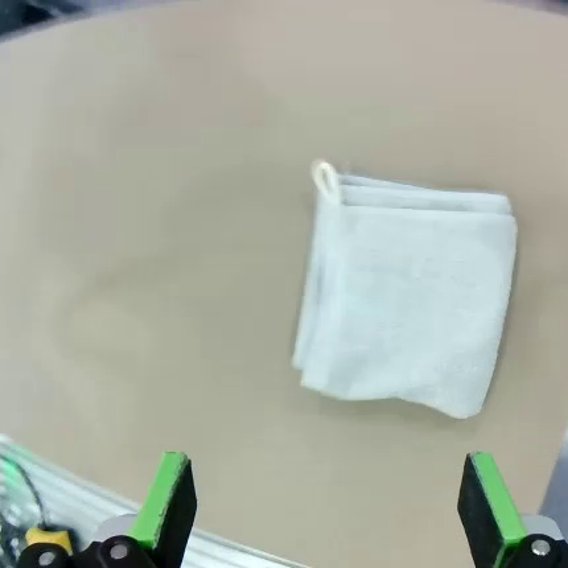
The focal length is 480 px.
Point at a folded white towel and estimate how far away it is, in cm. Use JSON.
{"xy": [407, 308], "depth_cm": 39.0}
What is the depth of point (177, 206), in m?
0.46
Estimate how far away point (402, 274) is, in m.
0.39
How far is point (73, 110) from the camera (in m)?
0.49
